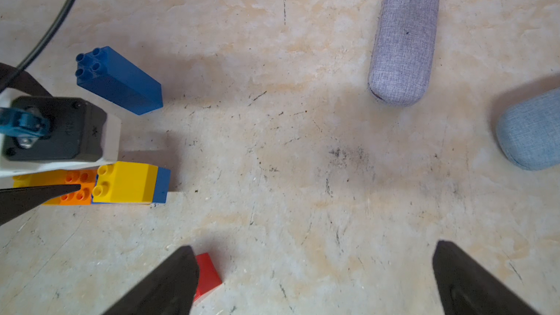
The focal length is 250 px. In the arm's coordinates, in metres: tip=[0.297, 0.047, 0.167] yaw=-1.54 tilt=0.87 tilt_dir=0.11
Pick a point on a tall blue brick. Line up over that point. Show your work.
Tall blue brick: at (108, 74)
Spot straight below the gripper: (329, 247)
Gap right in the picture ≈ -0.207 m
Gap up in the picture ≈ 0.139 m
Picture right, in the arm's axes = (cos(yaw), sin(yaw)) = (cos(-1.54), sin(-1.54)) = (0.031, -1.000)
Picture up, in the arm's axes = (-sin(yaw), cos(yaw)) = (1.000, 0.031)
Move = gap right * picture right + gap up * picture up = -0.207 * (0.031, -1.000) + 0.139 * (1.000, 0.031) = (0.133, 0.211) m
Goal = tip + move = (0.297, 0.047) + (0.133, 0.211) = (0.430, 0.258) m
Length of the move = sqrt(0.133^2 + 0.211^2) = 0.249 m
Lined up before moving (within 0.02 m)? 0.249 >= 0.02, so no
